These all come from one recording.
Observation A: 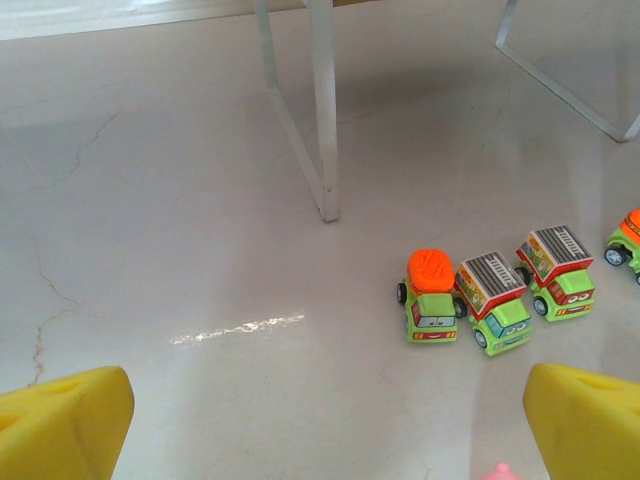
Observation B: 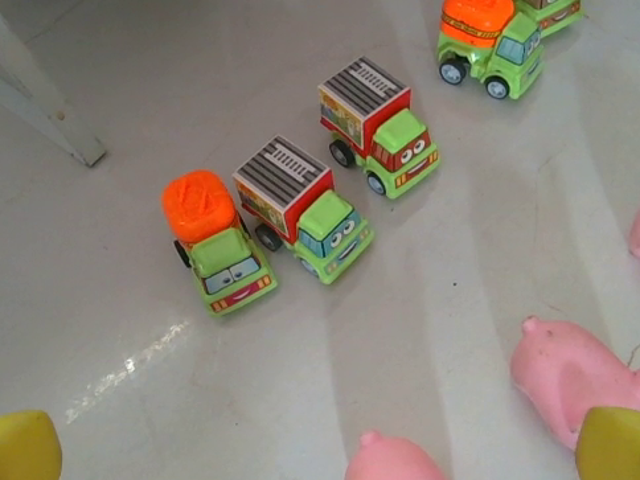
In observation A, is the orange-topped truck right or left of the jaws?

right

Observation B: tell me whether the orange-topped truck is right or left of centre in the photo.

left

